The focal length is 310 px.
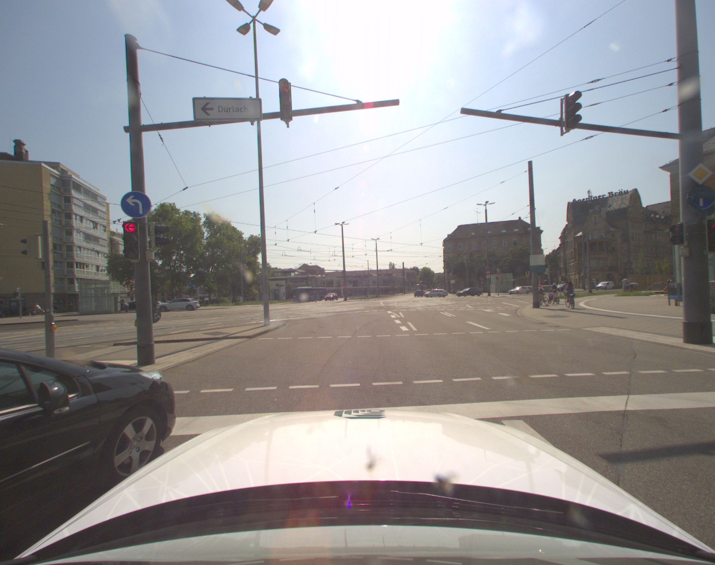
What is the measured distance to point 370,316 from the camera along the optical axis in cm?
1904

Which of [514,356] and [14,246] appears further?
[14,246]

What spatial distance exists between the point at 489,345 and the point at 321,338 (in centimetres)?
534

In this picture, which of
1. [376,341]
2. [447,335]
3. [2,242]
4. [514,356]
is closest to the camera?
[514,356]

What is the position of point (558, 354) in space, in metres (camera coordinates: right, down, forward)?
(4.67, 1.65, 7.23)

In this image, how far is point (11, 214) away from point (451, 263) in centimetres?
8291

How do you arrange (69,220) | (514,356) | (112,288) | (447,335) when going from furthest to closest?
(69,220) > (112,288) > (447,335) > (514,356)

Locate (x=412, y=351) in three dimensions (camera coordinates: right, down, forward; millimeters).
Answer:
(1402, 1754, 7965)

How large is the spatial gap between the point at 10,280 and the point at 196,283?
25164 millimetres

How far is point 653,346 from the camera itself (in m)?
8.12

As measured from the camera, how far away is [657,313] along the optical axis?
47.1ft

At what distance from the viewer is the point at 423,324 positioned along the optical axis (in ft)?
47.5

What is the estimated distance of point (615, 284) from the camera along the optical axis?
2686 inches

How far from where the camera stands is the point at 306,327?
46.0ft

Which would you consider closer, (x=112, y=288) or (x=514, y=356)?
(x=514, y=356)

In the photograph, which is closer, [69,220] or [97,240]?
[69,220]

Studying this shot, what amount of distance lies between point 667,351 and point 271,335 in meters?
11.5

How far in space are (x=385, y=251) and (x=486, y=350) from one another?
24.0m

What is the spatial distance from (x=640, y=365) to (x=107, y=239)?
84582 millimetres

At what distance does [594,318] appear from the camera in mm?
14414

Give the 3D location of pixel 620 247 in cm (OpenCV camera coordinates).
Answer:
(6715, -867, 8048)

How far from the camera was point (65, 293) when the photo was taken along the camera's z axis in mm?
51263

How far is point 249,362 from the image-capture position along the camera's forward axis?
22.8 feet
